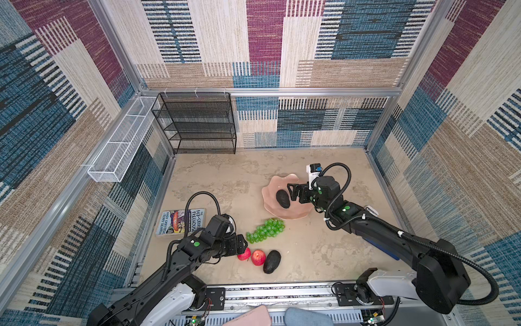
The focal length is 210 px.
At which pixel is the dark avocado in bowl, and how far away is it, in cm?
(282, 197), 94.8 cm
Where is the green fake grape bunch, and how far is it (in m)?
(271, 228), 0.863 m
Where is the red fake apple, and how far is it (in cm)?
(258, 257), 79.5 cm
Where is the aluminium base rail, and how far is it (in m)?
(347, 298), 0.744 m
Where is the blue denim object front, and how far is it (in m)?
(294, 314), 0.694 m
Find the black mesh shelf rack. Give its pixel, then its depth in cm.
(192, 125), 113.8 cm
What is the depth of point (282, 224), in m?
0.908
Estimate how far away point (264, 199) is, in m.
0.956
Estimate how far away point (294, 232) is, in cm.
91.5
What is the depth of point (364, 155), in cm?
120.9
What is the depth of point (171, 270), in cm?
50.2
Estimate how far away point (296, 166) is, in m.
1.163
